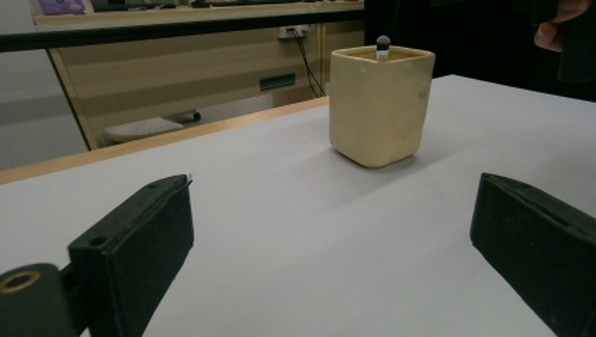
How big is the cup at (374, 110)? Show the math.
True size ≈ 12.3 cm
Endpoints: (366, 166), (386, 35)
Size in pixels = √((386 - 366)² + (166 - 35)²) = 133 px
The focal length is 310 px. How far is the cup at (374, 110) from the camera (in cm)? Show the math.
Distance from the camera = focal length · true size / size in pixels = 310 · 12.3 / 133 = 28.7 cm
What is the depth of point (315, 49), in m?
1.62
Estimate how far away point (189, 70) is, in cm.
135.7
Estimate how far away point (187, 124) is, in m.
2.09
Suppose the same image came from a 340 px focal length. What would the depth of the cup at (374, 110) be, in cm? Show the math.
Distance from the camera = focal length · true size / size in pixels = 340 · 12.3 / 133 = 31.4 cm
